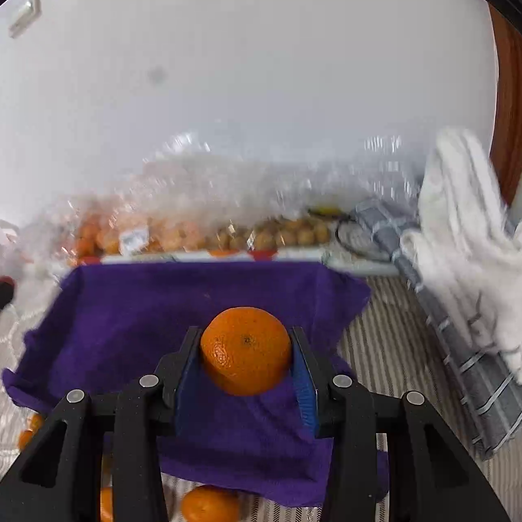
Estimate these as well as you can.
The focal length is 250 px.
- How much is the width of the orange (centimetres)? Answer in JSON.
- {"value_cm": 4.0}
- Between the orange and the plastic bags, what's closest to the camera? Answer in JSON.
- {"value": "orange"}
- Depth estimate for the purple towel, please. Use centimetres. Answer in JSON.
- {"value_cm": 27.1}
